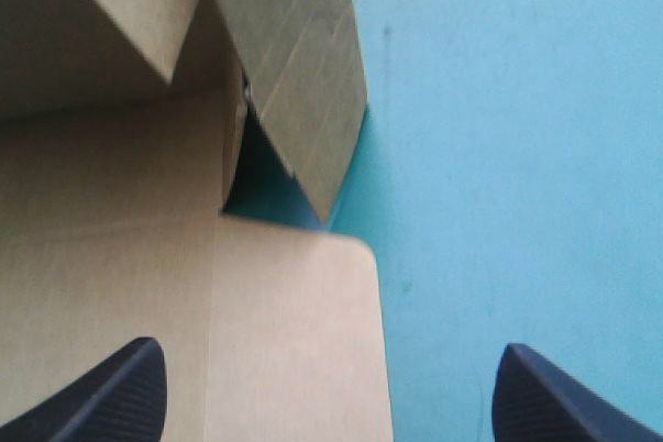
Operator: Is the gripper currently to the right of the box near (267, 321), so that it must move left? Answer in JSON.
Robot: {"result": true}
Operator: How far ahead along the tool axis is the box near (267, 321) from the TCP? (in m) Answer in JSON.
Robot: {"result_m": 0.169}
